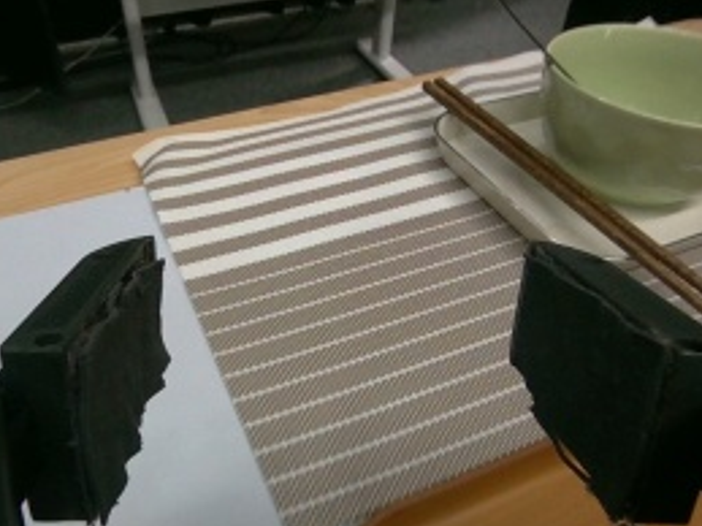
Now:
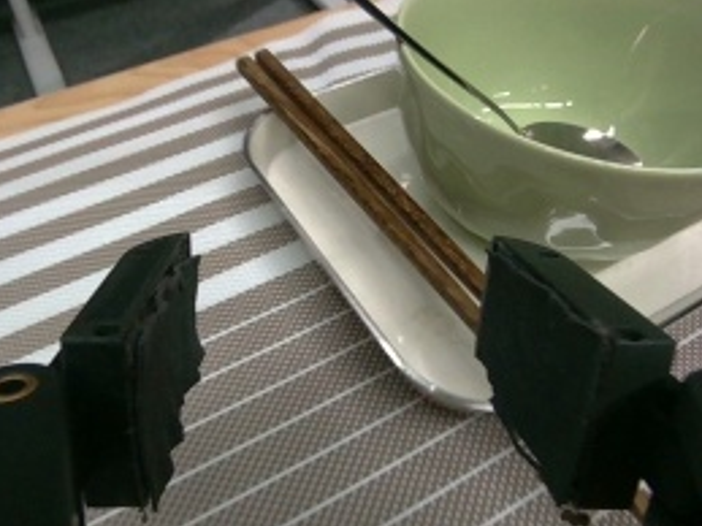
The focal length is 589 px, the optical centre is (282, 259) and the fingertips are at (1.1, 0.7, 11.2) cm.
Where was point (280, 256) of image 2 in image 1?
[455, 196]
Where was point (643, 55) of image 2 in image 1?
[699, 89]
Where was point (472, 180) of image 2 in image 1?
[598, 145]
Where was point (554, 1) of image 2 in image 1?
[641, 56]
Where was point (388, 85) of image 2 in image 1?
[523, 104]
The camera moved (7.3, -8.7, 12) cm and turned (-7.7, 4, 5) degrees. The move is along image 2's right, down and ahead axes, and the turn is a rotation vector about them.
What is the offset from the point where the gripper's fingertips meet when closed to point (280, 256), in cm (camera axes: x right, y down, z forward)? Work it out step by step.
In image 1: (455, 196)
Lens distortion: small
With the camera's turn undone = (455, 196) rotated by (7.7, -4, -5) degrees = (405, 103)
Shift in y = 103 - 256 = -153 px
Pixels from centre = 103 - 259 = -156 px
Depth = (focal length * move down - pixels from centre * move ahead) / shift = (589 * (-8.7) - (-156) * 12) / (-153) = (-5124.3 - (-1872)) / (-153) = -3252.3 / (-153) = 21.3 cm
Right of the camera = (x - centre x) * depth / focal length = (280 - 282) * 21.3 / 589 = -0.1 cm
Down from the camera = (y - centre y) * depth / focal length = (256 - 259) * 21.3 / 589 = -0.1 cm
Offset = (right, down, depth) - fingertips = (-0.1, -0.1, 21.3) - (1.1, 0.7, 11.2) = (-1.2, -0.8, 10.1) cm
Between the fingers? no
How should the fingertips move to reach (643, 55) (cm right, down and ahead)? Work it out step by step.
In image 1: (699, 89)
Lens distortion: small
With the camera's turn undone = (699, 89) rotated by (7.7, -4, -5) degrees = (640, -26)
Shift in y = -26 - 55 = -81 px
Pixels from centre = -26 - 259 = -285 px
Depth = (focal length * move down - pixels from centre * move ahead) / shift = (589 * (-8.7) - (-285) * 12) / (-81) = (-5124.3 - (-3420)) / (-81) = -1704.3 / (-81) = 21.0 cm
Right of the camera ~ 13.0 cm
Down from the camera ~ -7.4 cm
Offset = (right, down, depth) - fingertips = (13.0, -7.4, 21.0) - (1.1, 0.7, 11.2) = (11.9, -8.1, 9.8) cm
Between the fingers? no
